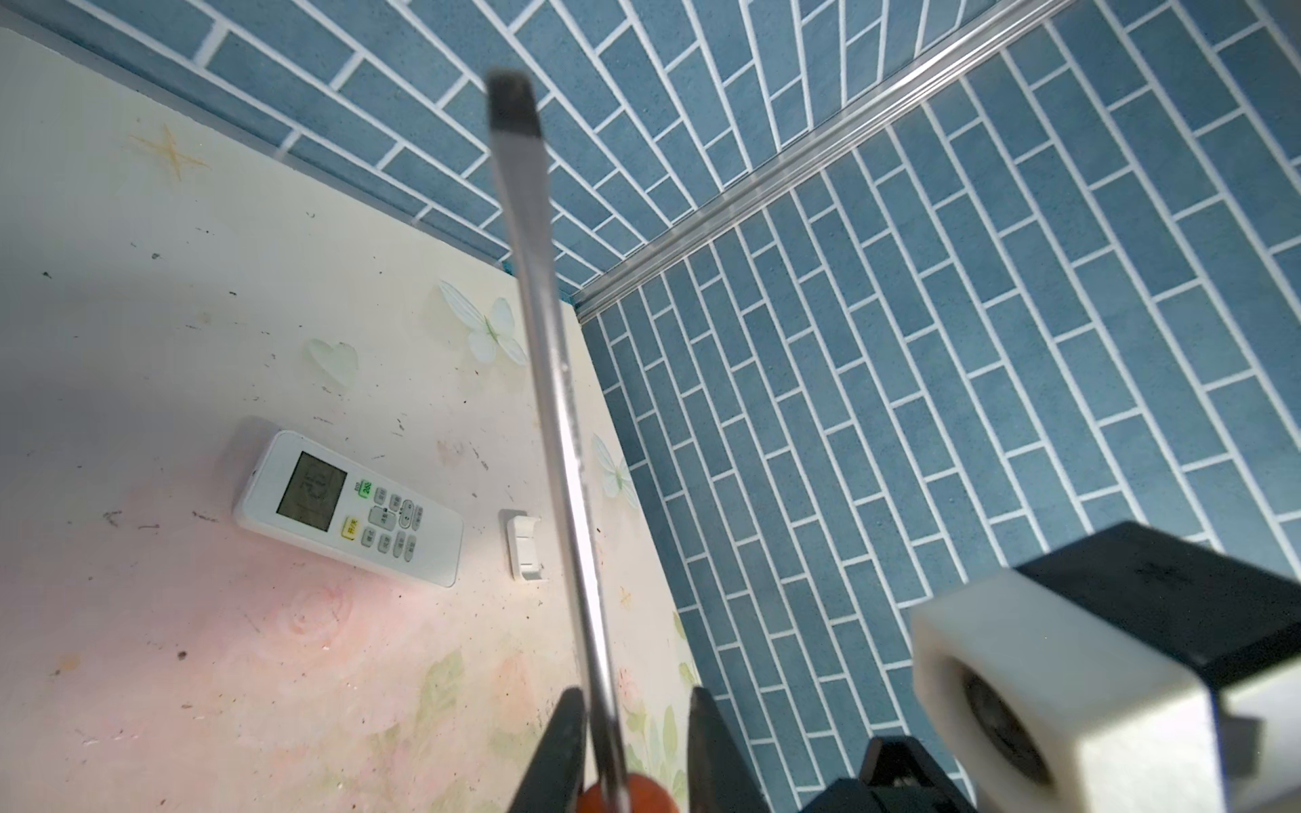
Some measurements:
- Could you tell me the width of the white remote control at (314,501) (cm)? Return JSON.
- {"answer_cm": 5.4}
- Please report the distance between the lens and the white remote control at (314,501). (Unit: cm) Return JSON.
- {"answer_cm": 25.8}
